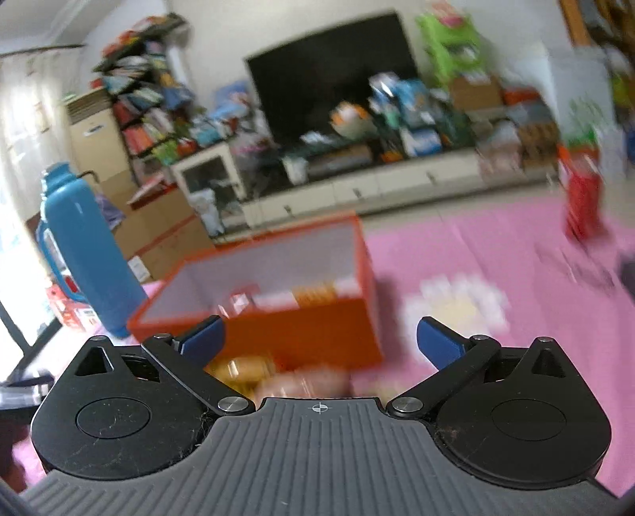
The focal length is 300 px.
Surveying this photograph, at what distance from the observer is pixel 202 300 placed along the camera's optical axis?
1.525ft

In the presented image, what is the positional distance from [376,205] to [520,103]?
42.20 inches

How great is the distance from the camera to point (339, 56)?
1.506 metres

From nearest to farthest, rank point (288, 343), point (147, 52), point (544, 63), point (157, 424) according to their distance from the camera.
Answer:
point (157, 424) → point (288, 343) → point (544, 63) → point (147, 52)

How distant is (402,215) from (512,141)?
2.481 feet

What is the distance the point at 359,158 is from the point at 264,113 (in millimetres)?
743

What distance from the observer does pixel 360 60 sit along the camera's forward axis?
1493 mm

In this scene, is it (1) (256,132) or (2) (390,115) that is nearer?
(2) (390,115)

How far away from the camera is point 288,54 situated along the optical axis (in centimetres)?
155.6

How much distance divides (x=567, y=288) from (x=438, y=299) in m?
0.174

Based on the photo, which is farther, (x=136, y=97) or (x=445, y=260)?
(x=136, y=97)

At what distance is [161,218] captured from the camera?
59.50 inches

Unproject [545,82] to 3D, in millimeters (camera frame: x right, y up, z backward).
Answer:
(1249, 952, -1111)

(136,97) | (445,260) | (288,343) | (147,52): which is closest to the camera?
(288,343)

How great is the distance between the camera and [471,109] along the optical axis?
53.87 inches

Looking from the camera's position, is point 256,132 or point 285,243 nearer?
point 285,243

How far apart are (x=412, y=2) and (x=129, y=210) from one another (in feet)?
8.347

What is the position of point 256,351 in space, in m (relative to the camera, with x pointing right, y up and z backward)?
(-0.069, -0.102, -0.282)

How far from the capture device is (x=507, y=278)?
33.0cm

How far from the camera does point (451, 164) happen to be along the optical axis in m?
1.420

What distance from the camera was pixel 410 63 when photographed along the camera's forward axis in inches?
56.66

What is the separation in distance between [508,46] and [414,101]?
3.389 ft

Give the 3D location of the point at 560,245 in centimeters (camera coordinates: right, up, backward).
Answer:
(35.1, 0.8, -33.8)
